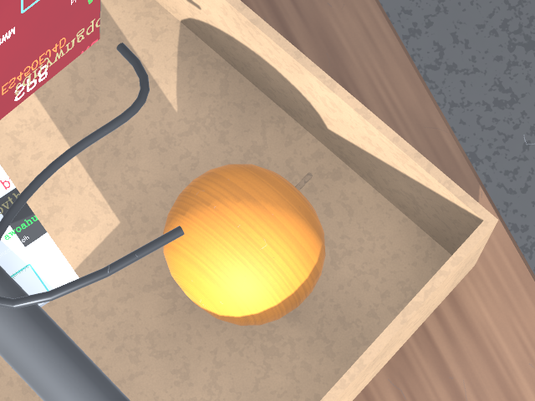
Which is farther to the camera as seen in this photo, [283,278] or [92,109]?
[92,109]

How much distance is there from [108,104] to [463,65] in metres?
1.004

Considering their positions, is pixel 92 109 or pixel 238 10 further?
pixel 92 109

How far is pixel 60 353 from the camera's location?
70.2 cm

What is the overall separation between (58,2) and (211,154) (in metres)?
0.120

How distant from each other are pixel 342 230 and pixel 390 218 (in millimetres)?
22

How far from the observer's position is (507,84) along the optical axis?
5.768 feet

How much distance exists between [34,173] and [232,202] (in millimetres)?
116

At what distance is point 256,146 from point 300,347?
3.69 inches

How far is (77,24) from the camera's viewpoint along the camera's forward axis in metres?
0.729

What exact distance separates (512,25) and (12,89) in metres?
1.124

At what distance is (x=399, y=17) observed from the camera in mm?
1776

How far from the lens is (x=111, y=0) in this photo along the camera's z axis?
814 mm

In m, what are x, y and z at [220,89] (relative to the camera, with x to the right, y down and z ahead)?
(-0.021, -0.050, 0.802)

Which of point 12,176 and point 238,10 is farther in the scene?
point 12,176

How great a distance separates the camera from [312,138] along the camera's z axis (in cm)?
79.6

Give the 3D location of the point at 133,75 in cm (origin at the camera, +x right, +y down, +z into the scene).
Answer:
(-6.1, -5.7, 80.3)

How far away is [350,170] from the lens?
0.792 metres

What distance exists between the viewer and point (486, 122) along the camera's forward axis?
68.76 inches

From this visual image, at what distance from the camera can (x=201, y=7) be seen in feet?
2.526

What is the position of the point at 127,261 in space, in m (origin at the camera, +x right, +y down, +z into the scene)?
(-0.055, 0.024, 0.697)
